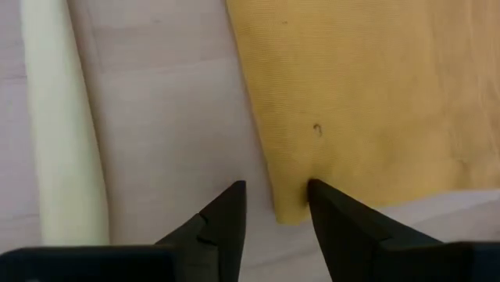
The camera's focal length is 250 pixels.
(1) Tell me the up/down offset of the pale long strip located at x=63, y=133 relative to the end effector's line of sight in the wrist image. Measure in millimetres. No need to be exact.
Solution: 29 millimetres up in the tool frame.
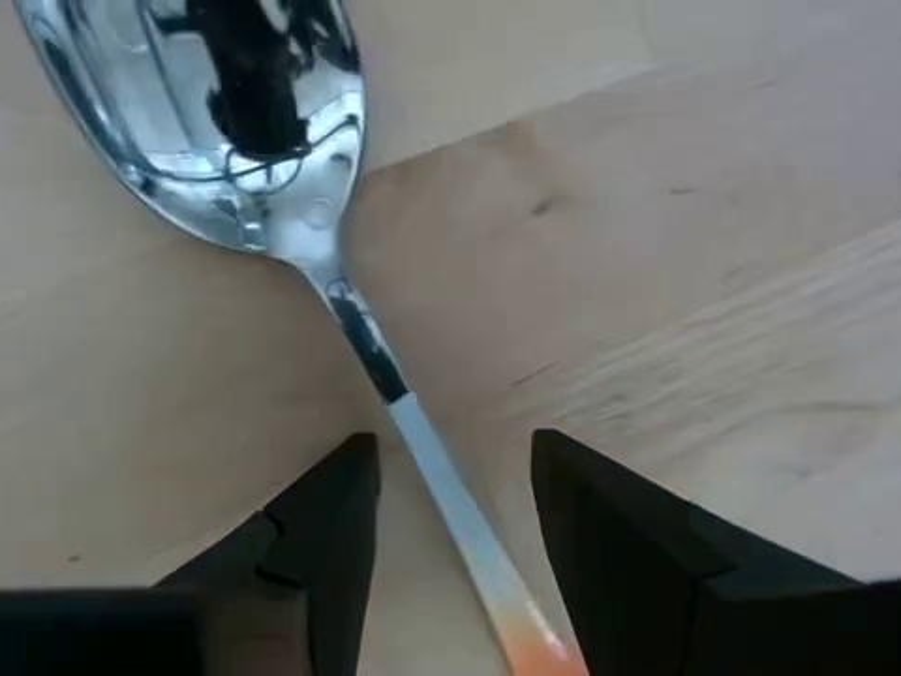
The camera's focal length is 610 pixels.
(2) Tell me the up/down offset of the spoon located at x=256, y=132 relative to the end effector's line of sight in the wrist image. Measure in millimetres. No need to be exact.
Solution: 54 millimetres up in the tool frame.
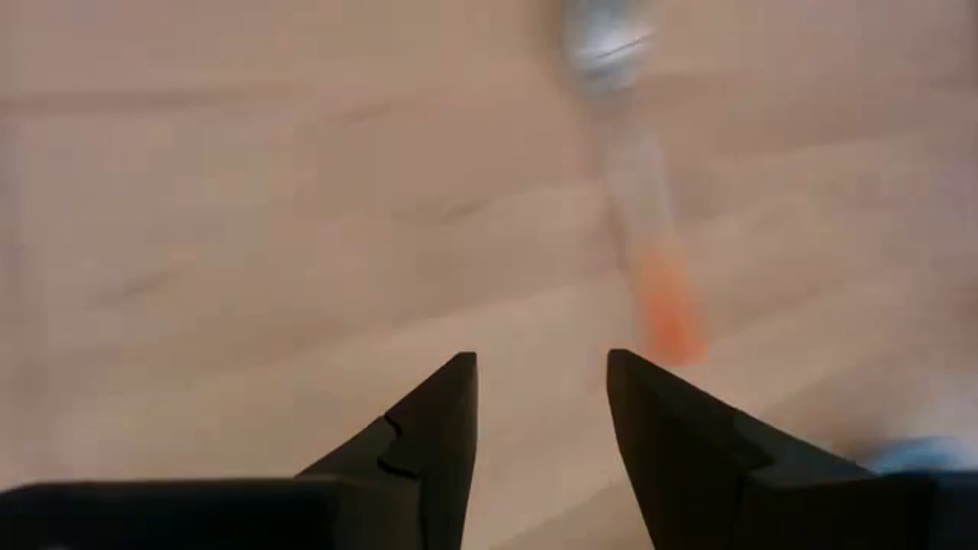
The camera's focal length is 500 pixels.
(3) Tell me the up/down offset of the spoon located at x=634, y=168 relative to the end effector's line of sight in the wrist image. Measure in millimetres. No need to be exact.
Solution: 21 millimetres up in the tool frame.
